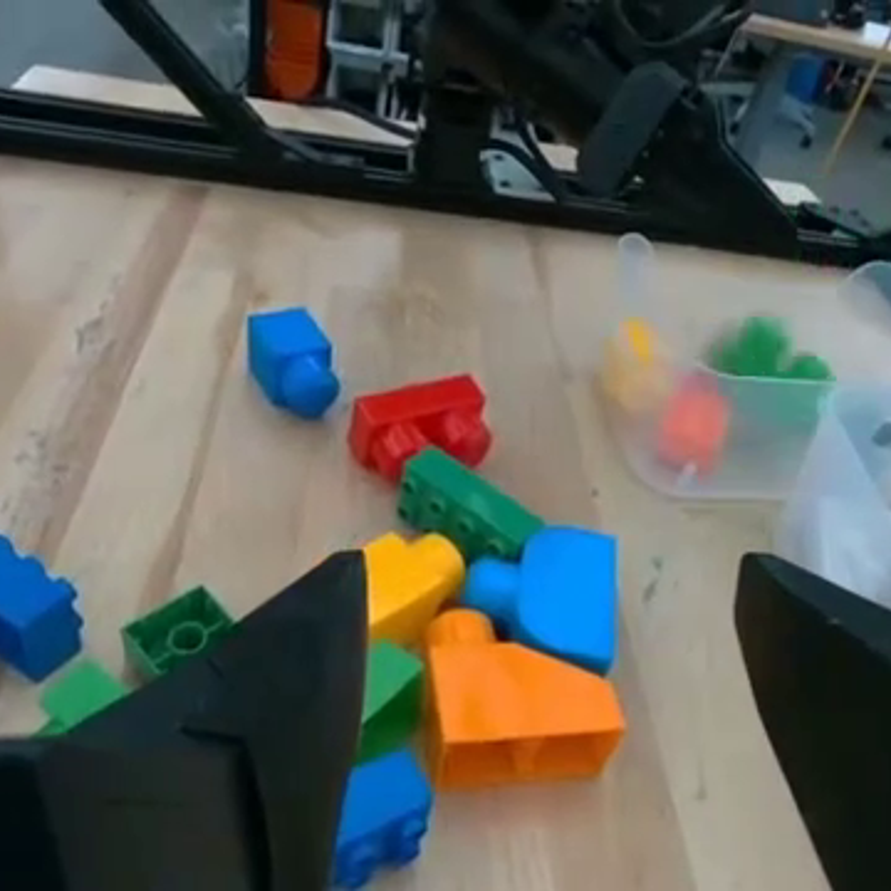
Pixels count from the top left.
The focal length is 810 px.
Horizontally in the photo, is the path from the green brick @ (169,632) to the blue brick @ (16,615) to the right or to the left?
left
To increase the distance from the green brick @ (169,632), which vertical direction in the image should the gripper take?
up
